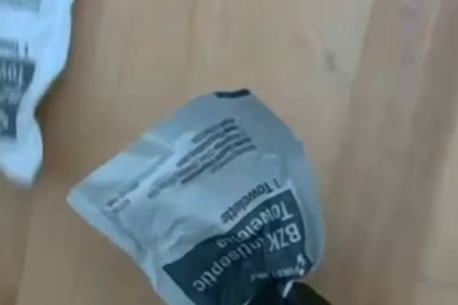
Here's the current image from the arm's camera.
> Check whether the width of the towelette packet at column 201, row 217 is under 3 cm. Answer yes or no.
No.
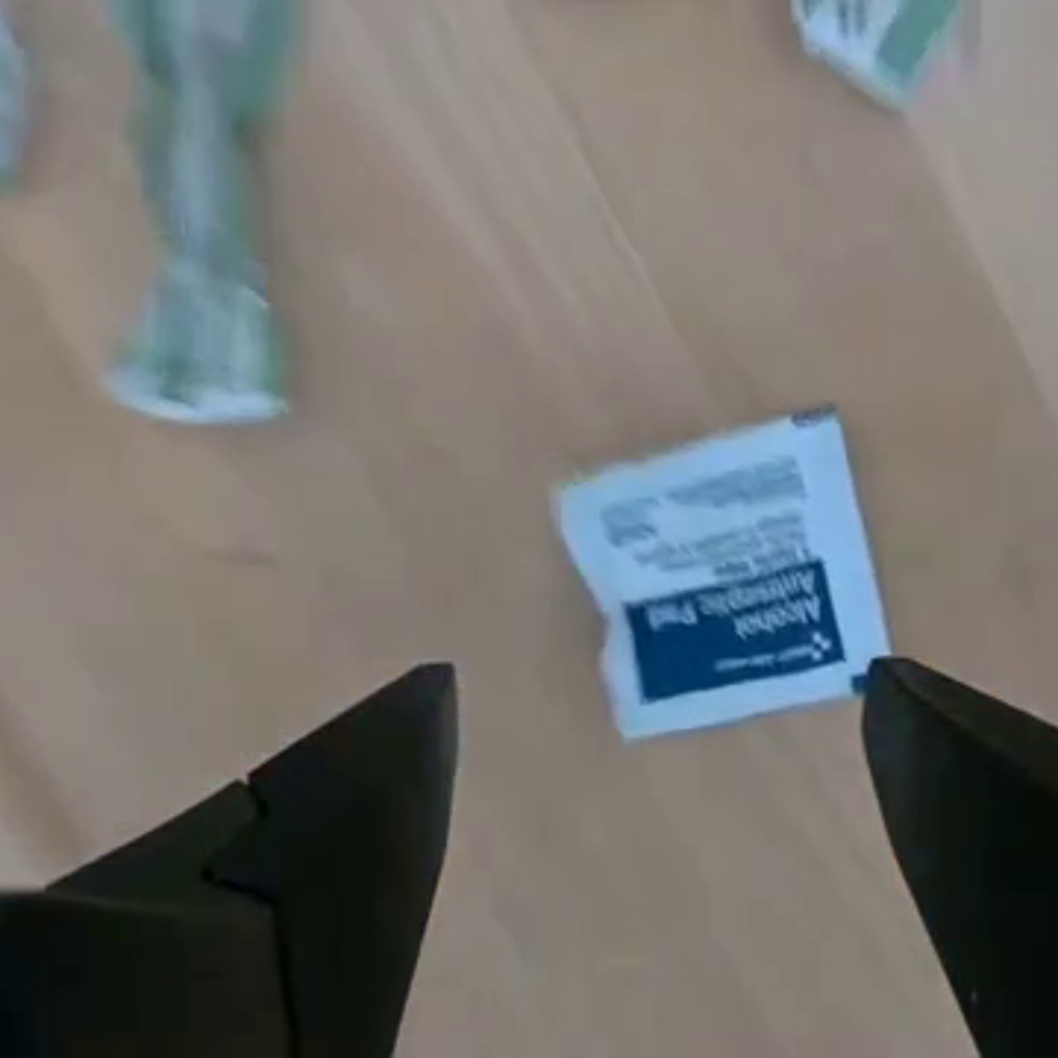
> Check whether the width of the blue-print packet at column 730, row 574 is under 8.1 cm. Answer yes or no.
Yes.
